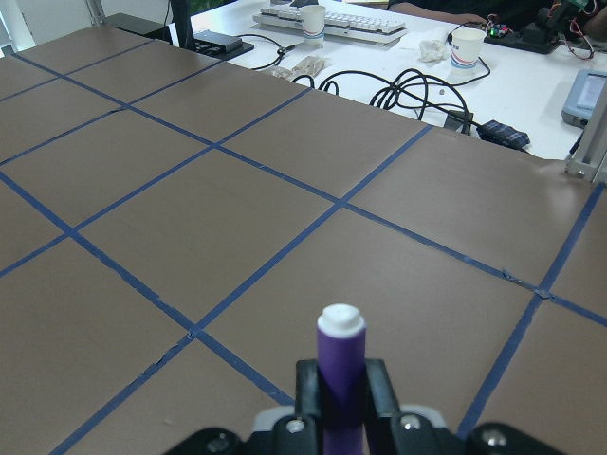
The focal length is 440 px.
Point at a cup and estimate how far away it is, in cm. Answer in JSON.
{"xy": [467, 43], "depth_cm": 94.2}
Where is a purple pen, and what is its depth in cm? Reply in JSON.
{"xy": [342, 327], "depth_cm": 14.0}
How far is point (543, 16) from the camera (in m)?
1.027
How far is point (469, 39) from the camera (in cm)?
93.7
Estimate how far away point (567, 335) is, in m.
0.402
